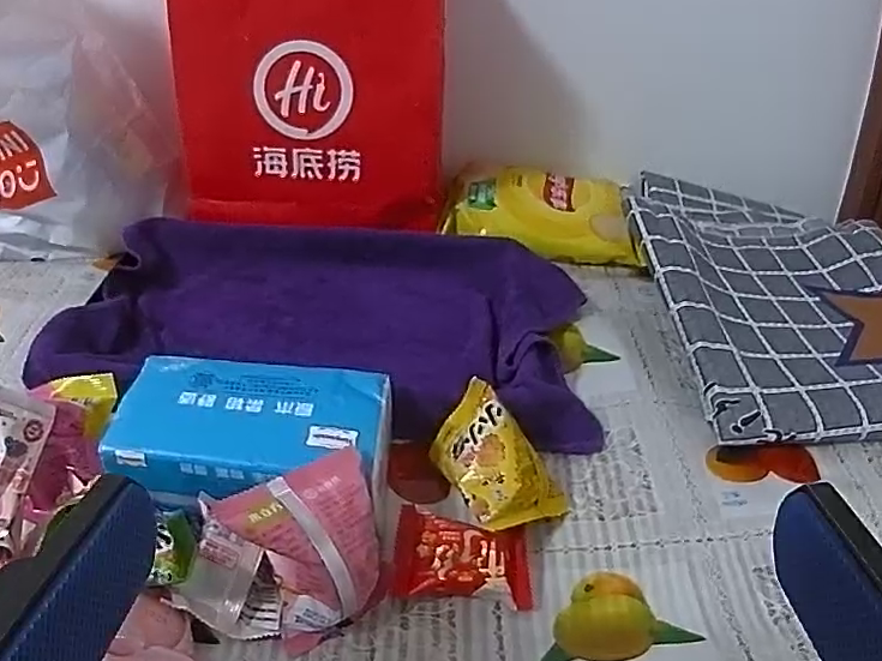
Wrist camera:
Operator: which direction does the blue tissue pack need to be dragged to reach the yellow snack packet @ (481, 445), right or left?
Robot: Right.
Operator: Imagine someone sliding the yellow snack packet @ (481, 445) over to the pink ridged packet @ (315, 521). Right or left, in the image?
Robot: Left.
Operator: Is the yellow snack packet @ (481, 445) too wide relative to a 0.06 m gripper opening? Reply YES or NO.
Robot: NO.
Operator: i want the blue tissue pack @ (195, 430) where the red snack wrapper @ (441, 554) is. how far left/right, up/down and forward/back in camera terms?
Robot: Right by 0.133 m / down by 0.058 m / back by 0.016 m.
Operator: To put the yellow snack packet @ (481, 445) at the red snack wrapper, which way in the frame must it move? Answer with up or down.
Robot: Down.
